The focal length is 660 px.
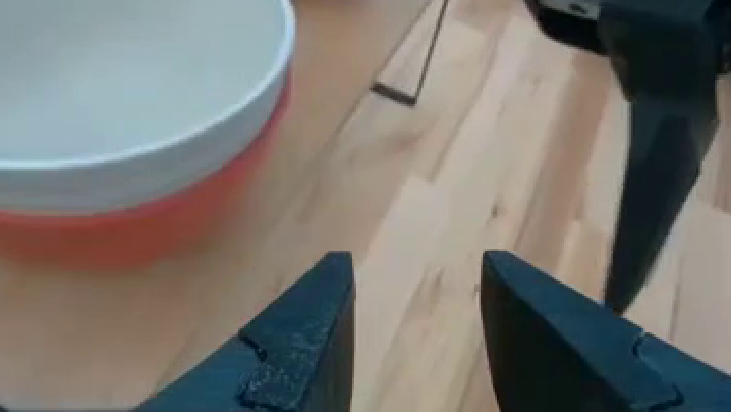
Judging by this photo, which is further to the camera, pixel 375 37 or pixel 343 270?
pixel 375 37

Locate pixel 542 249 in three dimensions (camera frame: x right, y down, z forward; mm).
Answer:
(136, 33, 513)

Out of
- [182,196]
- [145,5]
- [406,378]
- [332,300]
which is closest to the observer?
[332,300]

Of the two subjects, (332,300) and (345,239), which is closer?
(332,300)

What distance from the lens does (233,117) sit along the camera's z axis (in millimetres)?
205

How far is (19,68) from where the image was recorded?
28.8cm

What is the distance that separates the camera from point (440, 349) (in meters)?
0.445

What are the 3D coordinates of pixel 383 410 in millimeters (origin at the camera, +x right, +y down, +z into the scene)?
(11, 125, 413)

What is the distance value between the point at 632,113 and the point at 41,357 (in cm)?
21.7

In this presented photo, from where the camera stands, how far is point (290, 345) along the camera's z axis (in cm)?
7.3

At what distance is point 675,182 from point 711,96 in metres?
0.027

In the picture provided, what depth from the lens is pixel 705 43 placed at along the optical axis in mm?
168

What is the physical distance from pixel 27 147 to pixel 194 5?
0.318ft

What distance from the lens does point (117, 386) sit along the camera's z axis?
24.2 centimetres

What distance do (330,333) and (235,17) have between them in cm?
22.6

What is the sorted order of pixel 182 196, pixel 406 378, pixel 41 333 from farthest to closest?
pixel 406 378
pixel 41 333
pixel 182 196

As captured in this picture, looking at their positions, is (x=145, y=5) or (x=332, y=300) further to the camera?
(x=145, y=5)

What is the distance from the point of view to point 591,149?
594 mm

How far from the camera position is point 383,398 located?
1.370 ft

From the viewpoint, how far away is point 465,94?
24.08 inches

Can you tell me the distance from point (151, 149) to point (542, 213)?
0.402 meters

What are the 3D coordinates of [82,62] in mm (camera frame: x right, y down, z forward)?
(-133, -67, 303)

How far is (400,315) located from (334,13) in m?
0.205
